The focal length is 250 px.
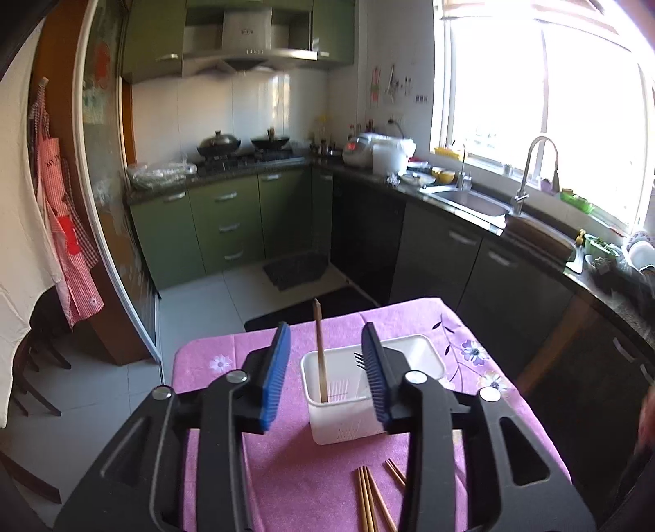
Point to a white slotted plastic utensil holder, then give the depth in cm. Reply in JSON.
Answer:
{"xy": [348, 428], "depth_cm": 25.4}

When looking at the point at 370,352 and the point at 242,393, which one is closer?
the point at 242,393

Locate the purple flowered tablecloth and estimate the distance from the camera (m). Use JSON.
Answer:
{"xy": [287, 483], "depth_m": 0.240}

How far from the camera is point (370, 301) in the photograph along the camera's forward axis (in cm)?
162.7

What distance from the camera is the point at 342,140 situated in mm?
1977

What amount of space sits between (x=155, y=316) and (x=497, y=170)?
2.30m

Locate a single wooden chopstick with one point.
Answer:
(319, 350)

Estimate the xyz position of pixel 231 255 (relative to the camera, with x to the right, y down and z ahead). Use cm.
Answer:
(-68.2, -9.4, 174.5)

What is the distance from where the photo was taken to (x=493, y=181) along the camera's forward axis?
1128mm

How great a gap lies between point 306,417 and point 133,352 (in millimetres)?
1295

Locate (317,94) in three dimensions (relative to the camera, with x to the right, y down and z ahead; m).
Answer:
(-0.066, -1.631, 1.958)

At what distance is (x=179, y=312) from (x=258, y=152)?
133.8 centimetres

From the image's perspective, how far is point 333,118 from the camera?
2005 mm

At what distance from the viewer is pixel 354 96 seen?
1.71 metres

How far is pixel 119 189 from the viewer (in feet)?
3.48

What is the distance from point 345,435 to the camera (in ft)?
0.90

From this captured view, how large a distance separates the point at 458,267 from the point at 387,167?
68.3cm

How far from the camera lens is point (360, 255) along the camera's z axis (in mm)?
1532

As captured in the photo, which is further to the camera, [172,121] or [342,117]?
[342,117]

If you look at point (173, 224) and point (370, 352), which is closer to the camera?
point (370, 352)
